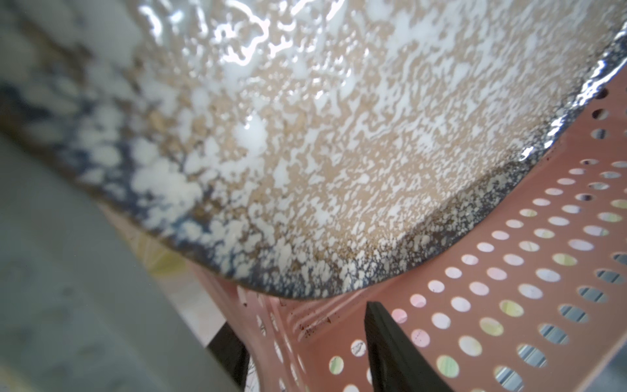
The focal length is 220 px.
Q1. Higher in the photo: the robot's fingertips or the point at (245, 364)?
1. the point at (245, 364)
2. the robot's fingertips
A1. 2

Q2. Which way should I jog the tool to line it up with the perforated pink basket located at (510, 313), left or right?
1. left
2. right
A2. 2

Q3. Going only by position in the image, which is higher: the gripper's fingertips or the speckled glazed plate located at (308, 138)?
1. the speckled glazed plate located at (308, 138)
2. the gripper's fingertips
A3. 1

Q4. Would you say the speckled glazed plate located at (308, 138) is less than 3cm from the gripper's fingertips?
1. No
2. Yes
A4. 1

